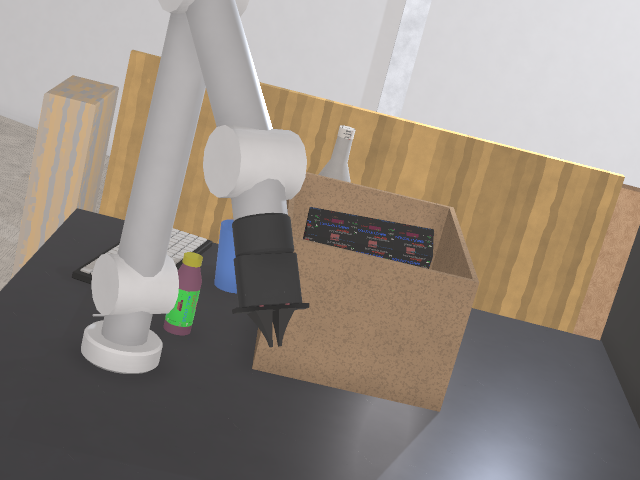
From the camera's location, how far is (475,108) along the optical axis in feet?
14.739

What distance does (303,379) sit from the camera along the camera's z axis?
187.1 cm

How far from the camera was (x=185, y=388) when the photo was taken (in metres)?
1.747

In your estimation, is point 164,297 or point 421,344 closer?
point 164,297

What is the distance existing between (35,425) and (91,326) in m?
0.264

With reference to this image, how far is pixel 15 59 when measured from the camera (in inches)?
207.61

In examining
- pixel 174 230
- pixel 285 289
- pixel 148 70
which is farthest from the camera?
pixel 148 70

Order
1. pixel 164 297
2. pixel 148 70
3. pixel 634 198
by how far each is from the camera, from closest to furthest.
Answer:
pixel 164 297
pixel 148 70
pixel 634 198

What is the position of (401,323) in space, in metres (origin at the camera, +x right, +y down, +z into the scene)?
(0.124, 0.127, 1.841)

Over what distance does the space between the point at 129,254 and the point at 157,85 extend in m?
0.244

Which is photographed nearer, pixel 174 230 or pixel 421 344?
pixel 421 344

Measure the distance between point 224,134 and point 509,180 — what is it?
1.273 m

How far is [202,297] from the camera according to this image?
2.092 m

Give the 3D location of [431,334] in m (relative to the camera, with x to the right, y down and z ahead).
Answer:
(0.170, 0.144, 1.846)

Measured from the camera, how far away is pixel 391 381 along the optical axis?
1870mm

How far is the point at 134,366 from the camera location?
5.711 ft

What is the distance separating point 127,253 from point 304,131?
0.975 meters

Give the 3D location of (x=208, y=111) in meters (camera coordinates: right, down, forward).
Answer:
(-0.241, -0.278, 2.620)

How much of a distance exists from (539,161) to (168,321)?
1.037 metres

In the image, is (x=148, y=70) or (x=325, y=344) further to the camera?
(x=148, y=70)

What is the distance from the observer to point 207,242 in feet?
7.627

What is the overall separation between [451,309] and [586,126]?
2669mm

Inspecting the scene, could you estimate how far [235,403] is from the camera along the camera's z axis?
5.712 feet
